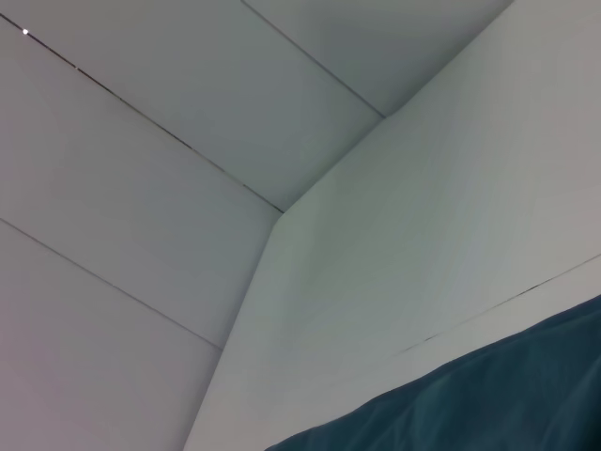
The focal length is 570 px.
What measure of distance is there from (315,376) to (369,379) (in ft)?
0.402

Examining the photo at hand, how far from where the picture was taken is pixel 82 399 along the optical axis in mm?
910

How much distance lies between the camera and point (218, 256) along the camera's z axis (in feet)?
3.851

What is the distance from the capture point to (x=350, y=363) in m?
0.623

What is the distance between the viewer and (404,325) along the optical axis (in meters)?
0.574

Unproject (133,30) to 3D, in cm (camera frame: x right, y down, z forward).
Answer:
(-30.9, -35.5, 103.0)

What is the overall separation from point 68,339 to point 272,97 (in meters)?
0.557

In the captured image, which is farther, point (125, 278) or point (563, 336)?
point (125, 278)

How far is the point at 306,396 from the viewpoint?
667 mm

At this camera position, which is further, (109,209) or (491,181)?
(109,209)

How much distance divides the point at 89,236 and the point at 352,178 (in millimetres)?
481

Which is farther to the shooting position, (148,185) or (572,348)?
(148,185)

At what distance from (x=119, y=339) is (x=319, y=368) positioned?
0.454 meters

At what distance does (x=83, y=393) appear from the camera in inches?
36.04

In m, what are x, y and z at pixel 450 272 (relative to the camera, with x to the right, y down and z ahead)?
(0.141, 0.044, 0.559)

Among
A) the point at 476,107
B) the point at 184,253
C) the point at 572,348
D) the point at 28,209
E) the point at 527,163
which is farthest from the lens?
the point at 184,253

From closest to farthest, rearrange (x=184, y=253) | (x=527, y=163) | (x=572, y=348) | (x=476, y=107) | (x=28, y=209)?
(x=572, y=348) → (x=527, y=163) → (x=476, y=107) → (x=28, y=209) → (x=184, y=253)

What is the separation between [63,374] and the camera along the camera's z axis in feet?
2.981

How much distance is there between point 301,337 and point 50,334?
42.8cm

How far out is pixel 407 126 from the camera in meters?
0.931

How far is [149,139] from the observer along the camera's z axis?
1165 mm

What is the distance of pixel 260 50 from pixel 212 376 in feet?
1.967

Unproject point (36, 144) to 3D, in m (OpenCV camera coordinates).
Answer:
(-0.483, -0.151, 1.029)
